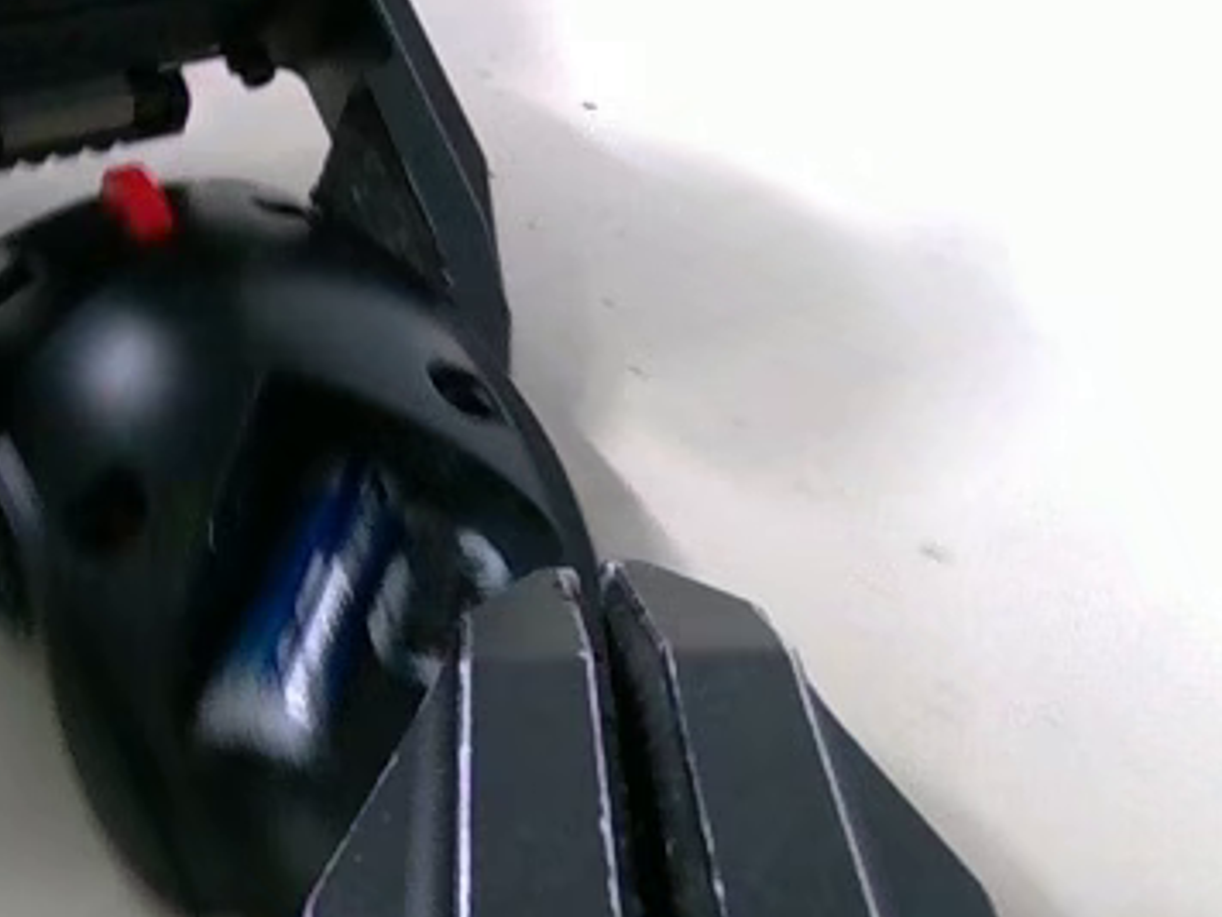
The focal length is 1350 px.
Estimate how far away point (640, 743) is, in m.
0.076
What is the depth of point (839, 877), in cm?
6.4
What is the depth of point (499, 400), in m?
0.162
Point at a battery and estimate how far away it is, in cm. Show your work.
Pixel: (272, 692)
Opposite edges: (250, 755), (363, 463)
Size in the image = √((363 - 250)² + (755 - 463)²) = 313 px
Real size ≈ 3.4 cm
Depth = focal length · real size / size in the image = 1350 · 3.4 / 313 = 14.7 cm
